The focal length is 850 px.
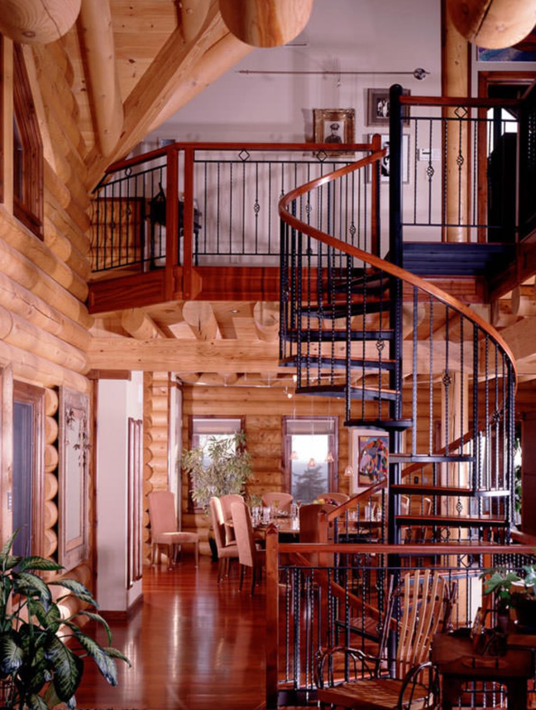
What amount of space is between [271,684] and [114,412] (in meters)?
3.85

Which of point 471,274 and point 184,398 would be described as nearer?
point 471,274

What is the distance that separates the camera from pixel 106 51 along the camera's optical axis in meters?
7.33

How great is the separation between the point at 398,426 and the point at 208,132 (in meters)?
5.38

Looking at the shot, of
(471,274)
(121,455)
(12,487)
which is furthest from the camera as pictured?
(121,455)

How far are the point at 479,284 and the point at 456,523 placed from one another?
95.7 inches

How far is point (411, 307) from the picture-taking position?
8.11 metres

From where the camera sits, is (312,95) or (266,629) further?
(312,95)

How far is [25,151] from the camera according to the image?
6170mm

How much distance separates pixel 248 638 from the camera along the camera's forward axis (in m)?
8.05

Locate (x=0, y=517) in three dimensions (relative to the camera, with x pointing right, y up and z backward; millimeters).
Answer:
(-1675, -1019, -5352)

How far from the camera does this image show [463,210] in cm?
967

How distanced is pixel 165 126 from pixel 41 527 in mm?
5403

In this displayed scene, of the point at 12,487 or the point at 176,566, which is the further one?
the point at 176,566

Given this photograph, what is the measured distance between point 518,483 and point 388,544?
7924 millimetres

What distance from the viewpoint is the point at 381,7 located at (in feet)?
33.9

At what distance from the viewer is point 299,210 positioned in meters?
9.97

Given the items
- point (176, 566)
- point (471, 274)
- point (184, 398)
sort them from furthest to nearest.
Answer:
point (184, 398) → point (176, 566) → point (471, 274)

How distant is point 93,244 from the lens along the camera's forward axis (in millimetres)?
9112

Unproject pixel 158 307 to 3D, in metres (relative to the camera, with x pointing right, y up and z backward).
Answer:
(-1.02, 0.44, -7.97)

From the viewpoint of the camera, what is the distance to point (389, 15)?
10.3m

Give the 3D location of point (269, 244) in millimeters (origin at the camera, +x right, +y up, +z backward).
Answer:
(16, 1107, -8587)

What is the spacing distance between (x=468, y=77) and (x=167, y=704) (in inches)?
303
